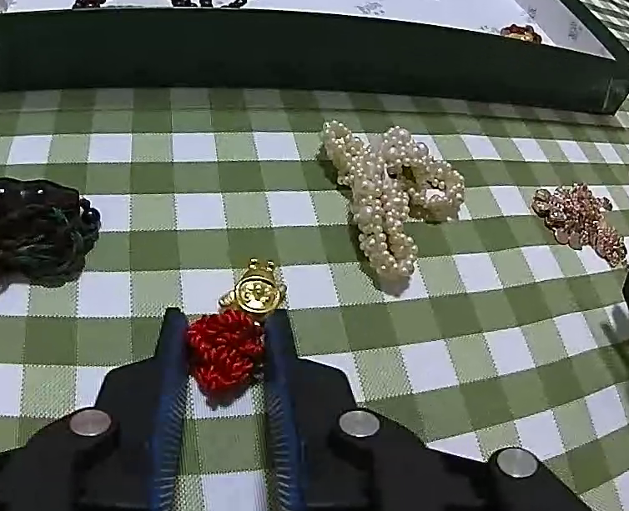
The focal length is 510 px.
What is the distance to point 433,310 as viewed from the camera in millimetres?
151

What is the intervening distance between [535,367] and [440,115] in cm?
11.3

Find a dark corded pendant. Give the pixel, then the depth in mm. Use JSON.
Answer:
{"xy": [11, 229], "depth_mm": 121}

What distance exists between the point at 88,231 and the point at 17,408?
5.5cm

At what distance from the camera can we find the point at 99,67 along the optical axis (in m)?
0.170

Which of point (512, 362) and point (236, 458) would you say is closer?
point (236, 458)

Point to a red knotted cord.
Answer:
(223, 363)

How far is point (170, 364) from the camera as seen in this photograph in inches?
3.93

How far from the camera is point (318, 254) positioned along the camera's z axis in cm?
15.4

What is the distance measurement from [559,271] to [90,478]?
0.532ft

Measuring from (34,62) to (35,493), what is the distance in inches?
6.26

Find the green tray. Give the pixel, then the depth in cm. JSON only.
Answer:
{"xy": [286, 54], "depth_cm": 18.3}

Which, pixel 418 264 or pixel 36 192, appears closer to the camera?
pixel 36 192

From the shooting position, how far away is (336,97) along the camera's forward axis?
0.202 metres

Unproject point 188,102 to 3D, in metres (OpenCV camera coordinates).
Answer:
(-0.046, -0.057, 0.182)

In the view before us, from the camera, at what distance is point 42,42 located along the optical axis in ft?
0.499

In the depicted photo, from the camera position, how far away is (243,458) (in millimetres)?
115

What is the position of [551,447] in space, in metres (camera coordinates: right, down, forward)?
(0.070, 0.056, 0.131)

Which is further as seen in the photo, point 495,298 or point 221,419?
point 495,298

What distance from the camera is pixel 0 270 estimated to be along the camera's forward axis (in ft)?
0.398
